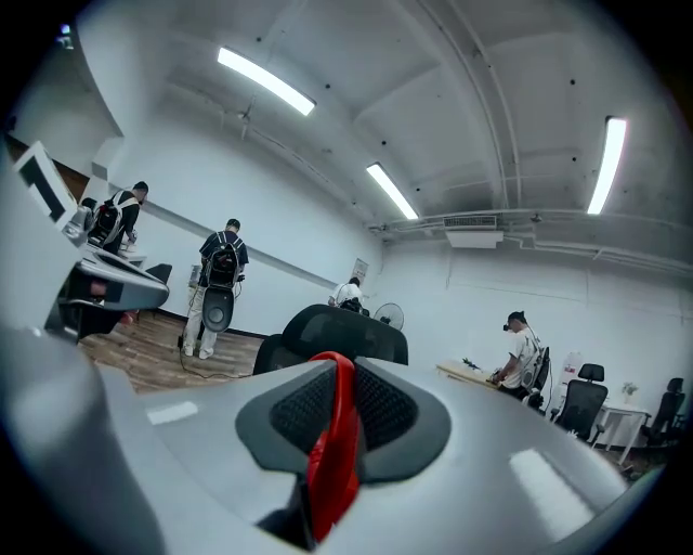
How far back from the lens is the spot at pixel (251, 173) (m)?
2.22m.
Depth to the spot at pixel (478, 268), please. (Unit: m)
2.63m.
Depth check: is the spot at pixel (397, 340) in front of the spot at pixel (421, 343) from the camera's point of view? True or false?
True.
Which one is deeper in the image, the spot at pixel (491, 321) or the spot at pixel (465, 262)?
The spot at pixel (465, 262).
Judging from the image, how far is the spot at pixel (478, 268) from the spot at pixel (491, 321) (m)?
1.02m.
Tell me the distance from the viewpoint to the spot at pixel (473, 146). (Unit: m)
1.47m.
